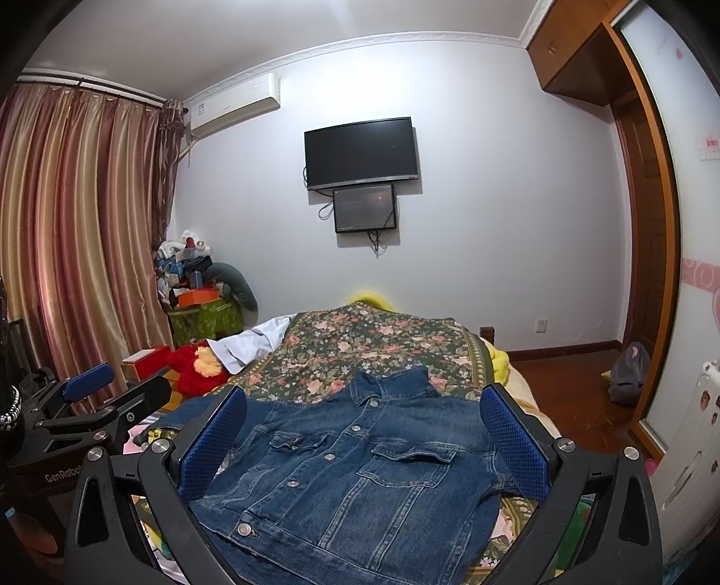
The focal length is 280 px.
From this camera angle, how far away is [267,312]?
6.717ft

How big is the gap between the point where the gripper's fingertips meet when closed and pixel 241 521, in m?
0.265

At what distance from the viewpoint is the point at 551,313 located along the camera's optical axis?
5.546 ft

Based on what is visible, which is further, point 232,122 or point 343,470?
point 232,122

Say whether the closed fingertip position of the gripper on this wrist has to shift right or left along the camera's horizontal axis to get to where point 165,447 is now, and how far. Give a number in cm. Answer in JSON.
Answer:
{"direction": "left", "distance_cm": 6.2}

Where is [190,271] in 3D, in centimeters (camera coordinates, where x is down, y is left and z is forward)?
(-23.4, 123.9, 170.0)

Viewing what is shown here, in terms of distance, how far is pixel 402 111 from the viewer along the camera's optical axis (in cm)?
153.9

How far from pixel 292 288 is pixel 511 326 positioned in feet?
5.287

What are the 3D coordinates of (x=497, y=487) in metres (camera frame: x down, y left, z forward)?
(0.241, -0.177, 0.273)

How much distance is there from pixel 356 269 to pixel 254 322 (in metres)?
0.937

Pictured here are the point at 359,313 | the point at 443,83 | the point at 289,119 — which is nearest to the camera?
the point at 359,313

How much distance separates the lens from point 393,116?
5.105 feet

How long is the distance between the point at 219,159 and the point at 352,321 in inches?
72.46

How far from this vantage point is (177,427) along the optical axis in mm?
463

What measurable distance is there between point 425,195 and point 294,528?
1787 mm

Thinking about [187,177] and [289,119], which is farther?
[187,177]

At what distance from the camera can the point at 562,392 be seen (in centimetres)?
131.4

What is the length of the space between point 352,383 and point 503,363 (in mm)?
438

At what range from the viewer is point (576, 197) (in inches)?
56.82

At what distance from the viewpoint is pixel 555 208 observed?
1.504 metres

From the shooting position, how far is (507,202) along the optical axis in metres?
1.571

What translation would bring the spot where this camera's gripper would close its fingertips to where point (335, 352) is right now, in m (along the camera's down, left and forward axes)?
(0.131, 0.093, 0.806)

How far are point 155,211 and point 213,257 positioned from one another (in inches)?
27.32

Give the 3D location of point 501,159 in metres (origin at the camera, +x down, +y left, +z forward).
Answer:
(-0.963, -0.930, 1.504)

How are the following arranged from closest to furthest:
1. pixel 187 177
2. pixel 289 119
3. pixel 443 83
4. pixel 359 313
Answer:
pixel 359 313 → pixel 443 83 → pixel 289 119 → pixel 187 177

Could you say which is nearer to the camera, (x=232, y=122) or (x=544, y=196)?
(x=544, y=196)

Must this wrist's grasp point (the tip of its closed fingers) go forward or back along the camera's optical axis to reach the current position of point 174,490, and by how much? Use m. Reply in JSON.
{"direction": "back", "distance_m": 0.084}
